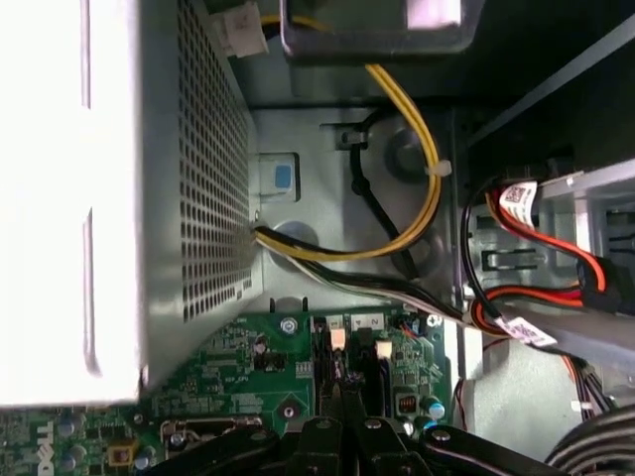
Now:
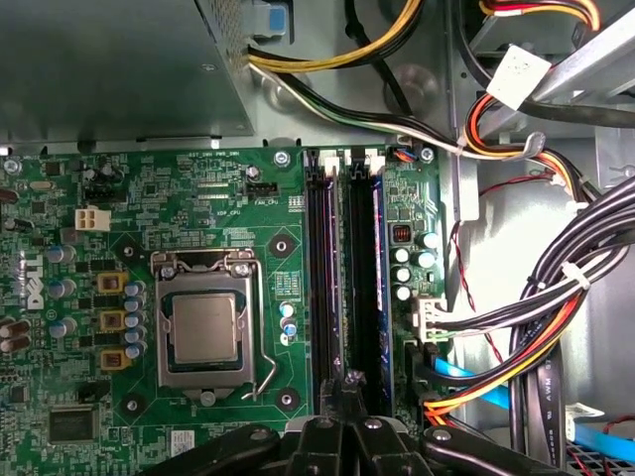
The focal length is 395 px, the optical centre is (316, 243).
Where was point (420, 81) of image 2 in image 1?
[425, 237]
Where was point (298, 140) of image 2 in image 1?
[304, 300]
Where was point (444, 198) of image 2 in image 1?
[448, 355]
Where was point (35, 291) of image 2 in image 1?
[45, 457]
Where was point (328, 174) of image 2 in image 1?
[335, 347]
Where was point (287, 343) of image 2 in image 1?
out of view
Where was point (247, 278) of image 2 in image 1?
hidden
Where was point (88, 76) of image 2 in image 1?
hidden
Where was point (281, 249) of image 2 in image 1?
[288, 415]
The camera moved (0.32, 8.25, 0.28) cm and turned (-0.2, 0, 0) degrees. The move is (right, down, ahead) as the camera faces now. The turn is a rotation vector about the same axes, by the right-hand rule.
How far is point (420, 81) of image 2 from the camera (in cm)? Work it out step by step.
Match in image 1: (425, 237)
Lens distortion: small
Without the rotation = (425, 237) rotated by (0.2, 0, 0) degrees = (425, 236)
Shift in y = 236 - 81 = 155 px
Pixels from centre = 236 - 243 = -7 px
Depth = (focal length × move down - pixels from centre × move ahead) / shift = (395 × 8.25 - (-7) × 0.28) / 155 = (3258.75 - (-1.96)) / 155 = 3260.71 / 155 = 21.0 cm
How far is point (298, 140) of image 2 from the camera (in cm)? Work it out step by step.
Match in image 1: (304, 300)
Lens distortion: small
Without the rotation = (304, 300) rotated by (0.2, 0, 0) degrees = (304, 299)
Shift in y = 299 - 140 = 159 px
Pixels from centre = 299 - 243 = 56 px
Depth = (focal length × move down - pixels from centre × move ahead) / shift = (395 × 8.25 - 56 × 0.28) / 159 = (3258.75 - 15.68) / 159 = 3243.07 / 159 = 20.4 cm
